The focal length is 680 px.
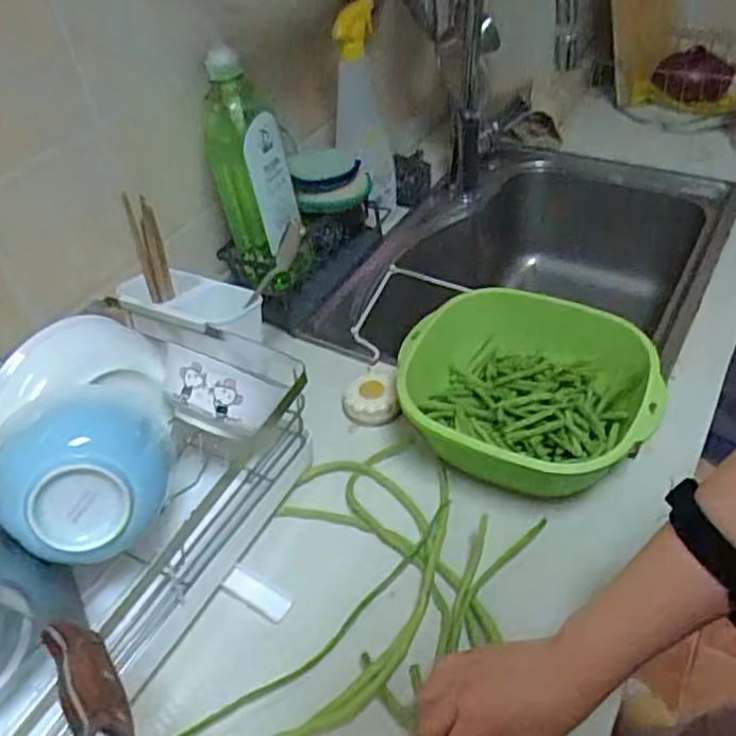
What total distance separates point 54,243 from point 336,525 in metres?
0.392

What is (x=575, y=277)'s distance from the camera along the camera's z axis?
117.6 cm

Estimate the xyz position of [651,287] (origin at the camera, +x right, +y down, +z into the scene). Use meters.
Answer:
(0.491, -0.139, 1.182)

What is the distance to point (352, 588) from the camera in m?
0.593

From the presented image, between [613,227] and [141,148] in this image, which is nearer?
[141,148]

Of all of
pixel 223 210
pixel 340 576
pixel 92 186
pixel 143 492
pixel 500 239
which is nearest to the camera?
pixel 143 492

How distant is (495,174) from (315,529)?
0.695 metres

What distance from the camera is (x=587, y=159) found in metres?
1.141

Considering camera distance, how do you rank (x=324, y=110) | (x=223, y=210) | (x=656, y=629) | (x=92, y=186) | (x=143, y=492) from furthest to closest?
(x=324, y=110), (x=223, y=210), (x=92, y=186), (x=143, y=492), (x=656, y=629)

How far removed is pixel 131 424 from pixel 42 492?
3.12 inches

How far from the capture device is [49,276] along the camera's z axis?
66.9 cm

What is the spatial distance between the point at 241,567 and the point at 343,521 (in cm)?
10.1

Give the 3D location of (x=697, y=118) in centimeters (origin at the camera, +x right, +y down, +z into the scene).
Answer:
(56.1, -42.5, 116.4)

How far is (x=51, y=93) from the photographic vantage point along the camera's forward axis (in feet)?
2.038

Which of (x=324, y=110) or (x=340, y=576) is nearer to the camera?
(x=340, y=576)

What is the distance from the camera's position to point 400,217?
1.023 m

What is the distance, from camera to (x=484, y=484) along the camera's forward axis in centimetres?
65.7

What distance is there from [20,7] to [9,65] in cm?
4.9

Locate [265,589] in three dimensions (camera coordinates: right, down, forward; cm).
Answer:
(-9.0, 19.3, 59.6)

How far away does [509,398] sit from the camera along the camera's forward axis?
66.1cm

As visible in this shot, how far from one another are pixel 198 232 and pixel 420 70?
1.720 ft

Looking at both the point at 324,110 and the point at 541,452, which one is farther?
the point at 324,110

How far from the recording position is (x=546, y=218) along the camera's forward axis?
43.19 inches
